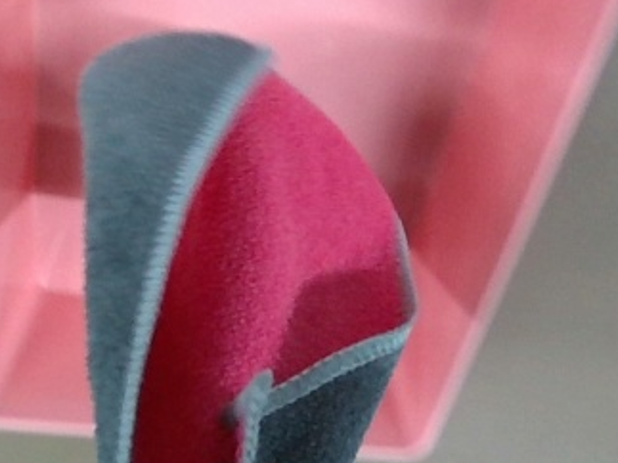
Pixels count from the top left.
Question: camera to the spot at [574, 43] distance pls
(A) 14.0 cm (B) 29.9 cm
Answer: B

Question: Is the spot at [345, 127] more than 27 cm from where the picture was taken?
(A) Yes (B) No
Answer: A

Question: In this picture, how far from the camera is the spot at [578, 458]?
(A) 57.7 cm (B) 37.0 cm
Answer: A

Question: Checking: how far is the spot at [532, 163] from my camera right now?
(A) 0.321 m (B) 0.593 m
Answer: A

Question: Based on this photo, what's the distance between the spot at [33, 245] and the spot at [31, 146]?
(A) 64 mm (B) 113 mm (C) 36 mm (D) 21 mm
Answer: A

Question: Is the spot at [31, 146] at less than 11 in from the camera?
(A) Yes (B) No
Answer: B

